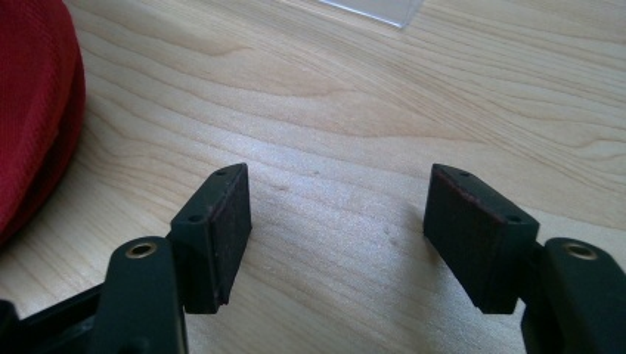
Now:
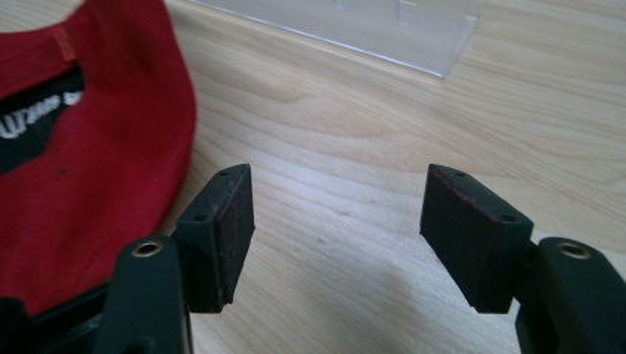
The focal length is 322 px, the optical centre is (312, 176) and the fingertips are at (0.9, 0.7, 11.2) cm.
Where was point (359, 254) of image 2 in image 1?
[297, 237]
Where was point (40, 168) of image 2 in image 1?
out of view
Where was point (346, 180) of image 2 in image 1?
[285, 148]
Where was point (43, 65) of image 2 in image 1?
out of view
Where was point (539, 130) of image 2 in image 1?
[508, 88]
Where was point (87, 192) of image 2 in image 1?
out of view
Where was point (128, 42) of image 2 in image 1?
out of view
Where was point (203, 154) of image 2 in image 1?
[105, 118]
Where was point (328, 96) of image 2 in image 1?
[267, 48]
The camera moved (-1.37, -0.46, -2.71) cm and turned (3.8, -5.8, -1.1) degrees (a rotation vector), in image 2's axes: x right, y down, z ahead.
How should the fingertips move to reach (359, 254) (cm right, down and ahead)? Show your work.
In image 1: (297, 237)
Lens distortion: small
Without the rotation = (297, 237) rotated by (-3.8, 5.8, 1.1) degrees = (328, 259)
Shift in x = 328 - 359 = -31 px
Pixels from centre = 328 - 312 = 16 px
Depth = (focal length × move right - pixels from centre × move ahead) / shift = (322 × (-1.37) - 16 × (-2.71)) / (-31) = (-441.14 - (-43.36)) / (-31) = -397.78 / (-31) = 12.8 cm
Right of the camera = (x - centre x) × depth / focal length = (359 - 312) × 12.8 / 322 = 1.9 cm
Down from the camera = (y - centre y) × depth / focal length = (254 - 176) × 12.8 / 322 = 3.1 cm
Offset = (right, down, depth) - fingertips = (1.9, 3.1, 12.8) - (0.9, 0.7, 11.2) = (1.0, 2.4, 1.6) cm
Between the fingers? no
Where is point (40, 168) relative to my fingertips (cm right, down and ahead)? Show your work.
In image 1: out of view, so can't triangulate
Depth ≈ 16.0 cm
Right of the camera ≈ -13.7 cm
Down from the camera ≈ -0.4 cm
Offset = (right, down, depth) - fingertips = (-13.7, -0.4, 16.0) - (0.9, 0.7, 11.2) = (-14.6, -1.1, 4.8) cm
Between the fingers? no
